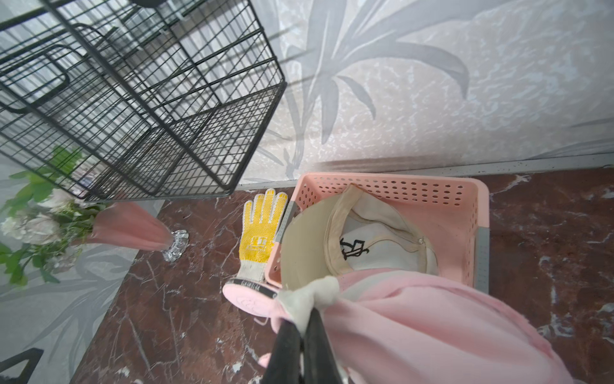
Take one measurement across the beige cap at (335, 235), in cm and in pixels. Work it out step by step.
Physical span ≈ 22.4 cm
Opposite edges: (282, 241), (416, 227)
Span in pixels = √((416 − 282)² + (241 − 227)²) = 135 px
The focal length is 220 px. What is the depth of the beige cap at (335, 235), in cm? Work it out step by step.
Depth = focal length × physical span / span in pixels = 220 × 22.4 / 135 = 36.5 cm
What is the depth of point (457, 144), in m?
0.380
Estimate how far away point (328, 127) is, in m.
0.418
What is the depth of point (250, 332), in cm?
42.5
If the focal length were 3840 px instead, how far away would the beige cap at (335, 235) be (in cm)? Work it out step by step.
Depth = focal length × physical span / span in pixels = 3840 × 22.4 / 135 = 637.2 cm
